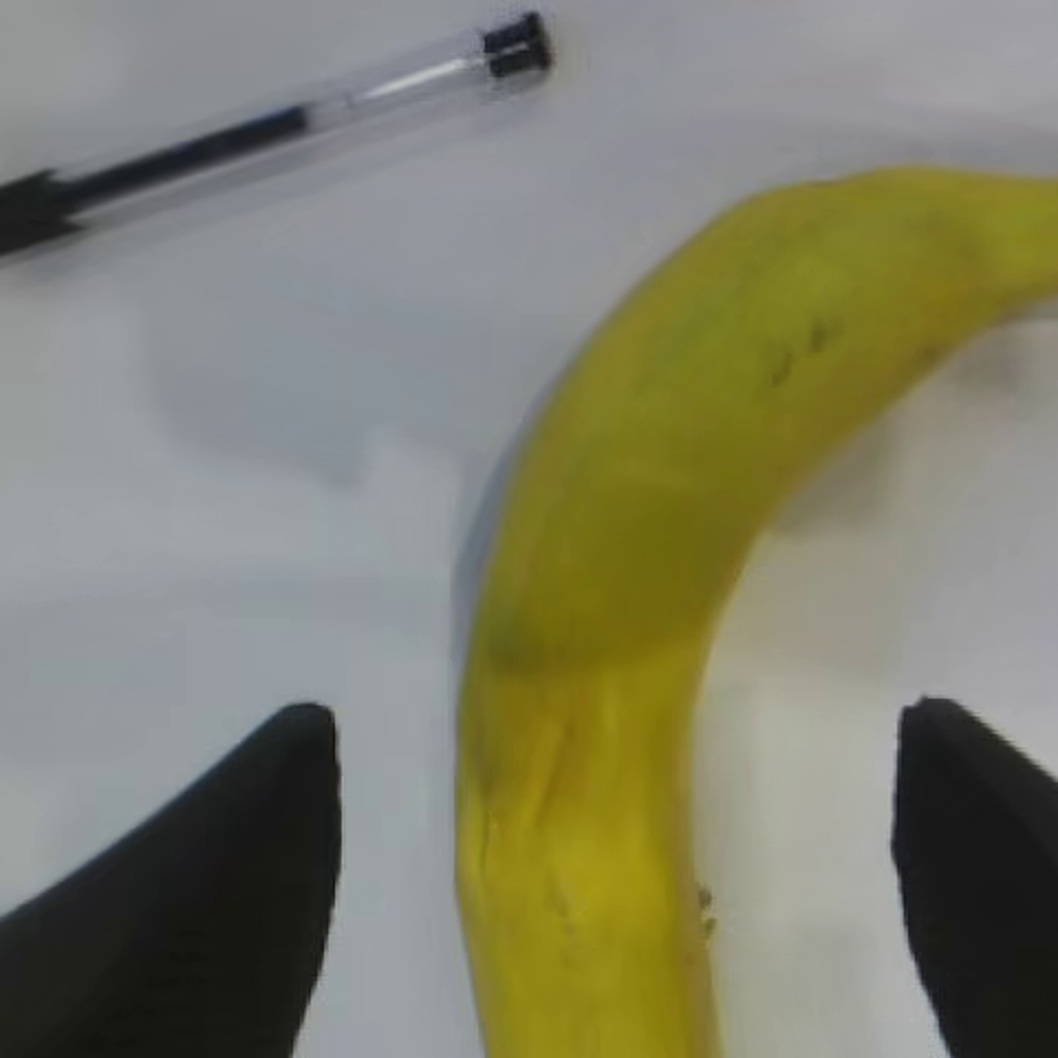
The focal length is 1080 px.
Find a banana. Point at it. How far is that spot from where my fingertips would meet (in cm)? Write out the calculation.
Where the fingertips would meet: pixel (613, 779), depth ≈ 12.0 cm
Banana: pixel (657, 532), depth ≈ 13.7 cm
Ahead = object depth - fingertip depth = 13.7 - 12.0 = 1.7 cm
Right of the fingertips ≈ 0.6 cm
Down from the fingertips ≈ -2.7 cm
Distance = sqrt(ahead^2 + right^2 + down^2) = sqrt(1.7^2 + 0.6^2 + (-2.7)^2) = 3.2 cm
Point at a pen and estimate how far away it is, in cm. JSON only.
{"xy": [217, 142], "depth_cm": 17.5}
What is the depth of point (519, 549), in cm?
14.2
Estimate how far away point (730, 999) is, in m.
0.182
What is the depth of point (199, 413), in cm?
18.3
